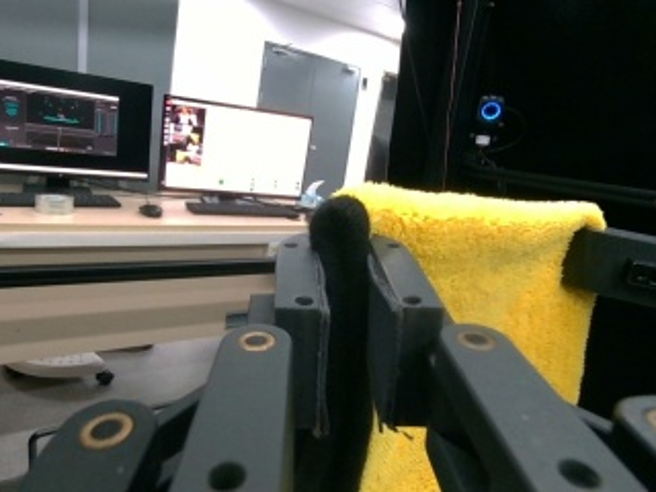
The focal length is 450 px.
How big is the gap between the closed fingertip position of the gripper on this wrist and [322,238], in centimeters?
3.2

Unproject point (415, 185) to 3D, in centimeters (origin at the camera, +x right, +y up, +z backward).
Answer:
(28.9, 20.4, -152.8)

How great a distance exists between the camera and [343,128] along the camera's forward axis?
4.587 m

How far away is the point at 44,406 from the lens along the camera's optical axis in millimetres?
1503

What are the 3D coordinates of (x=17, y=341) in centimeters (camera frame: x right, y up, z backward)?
(-88.9, -27.3, -119.7)

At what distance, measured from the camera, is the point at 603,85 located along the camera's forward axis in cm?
123.3

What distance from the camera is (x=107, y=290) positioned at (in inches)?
51.79

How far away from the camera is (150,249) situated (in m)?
1.312

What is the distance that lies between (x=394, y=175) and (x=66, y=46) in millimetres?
1288

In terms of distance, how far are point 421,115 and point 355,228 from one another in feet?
4.789

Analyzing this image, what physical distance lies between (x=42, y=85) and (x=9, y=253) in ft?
2.047

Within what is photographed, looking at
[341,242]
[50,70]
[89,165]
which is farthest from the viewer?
[89,165]

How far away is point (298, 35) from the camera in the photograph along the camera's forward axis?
13.148 ft

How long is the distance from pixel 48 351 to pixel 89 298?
0.638ft

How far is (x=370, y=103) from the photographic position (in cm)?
471.0

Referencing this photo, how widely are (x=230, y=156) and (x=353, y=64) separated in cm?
312.5

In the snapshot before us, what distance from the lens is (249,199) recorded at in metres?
1.855

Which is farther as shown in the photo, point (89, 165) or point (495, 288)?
point (89, 165)

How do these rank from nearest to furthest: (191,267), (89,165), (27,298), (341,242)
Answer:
(341,242), (191,267), (27,298), (89,165)

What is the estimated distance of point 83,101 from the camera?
1.453m

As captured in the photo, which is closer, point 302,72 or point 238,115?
point 238,115

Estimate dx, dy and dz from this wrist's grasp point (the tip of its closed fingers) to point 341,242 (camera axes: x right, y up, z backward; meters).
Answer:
(0.002, 0.008, 0.032)

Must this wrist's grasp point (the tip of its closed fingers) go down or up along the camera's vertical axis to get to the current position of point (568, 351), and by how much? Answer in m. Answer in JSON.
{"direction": "down", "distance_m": 0.038}

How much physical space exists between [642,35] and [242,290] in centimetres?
135.5

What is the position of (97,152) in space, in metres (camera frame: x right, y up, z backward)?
(-0.822, 0.333, -1.519)

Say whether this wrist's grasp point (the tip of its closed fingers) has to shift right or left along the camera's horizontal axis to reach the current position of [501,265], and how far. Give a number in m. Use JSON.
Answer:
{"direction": "right", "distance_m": 0.064}
